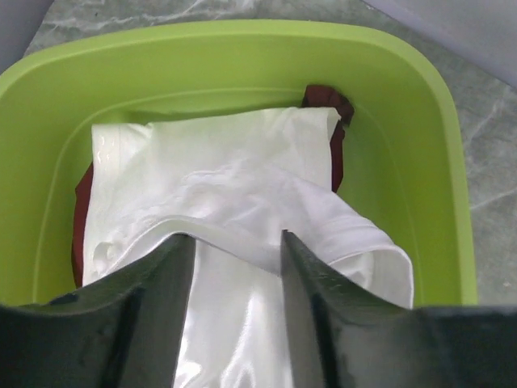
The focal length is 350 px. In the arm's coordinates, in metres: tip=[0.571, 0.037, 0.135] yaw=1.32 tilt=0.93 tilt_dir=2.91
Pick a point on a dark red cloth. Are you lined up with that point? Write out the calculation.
Dark red cloth: pixel (322, 96)
Spot straight below the gripper: (237, 237)
Gap right in the image ≈ 0.050 m
Gap up in the image ≈ 0.089 m
Image right, in the arm's axes = (cos(yaw), sin(yaw)) = (cos(1.32), sin(1.32)) = (0.248, 0.969)
Image up, in the arm's axes = (-sin(yaw), cos(yaw)) = (-0.969, 0.248)
Move = gap right × image right + gap up × image up = 0.050 × (0.248, 0.969) + 0.089 × (-0.969, 0.248) = (-0.074, 0.071) m
New position = tip + move = (0.571, 0.037) + (-0.074, 0.071) = (0.497, 0.108) m
Distance to move = √((-0.074)² + 0.071²) = 0.103 m
Lined up (within 0.02 m)? 0.103 ≥ 0.02, so no
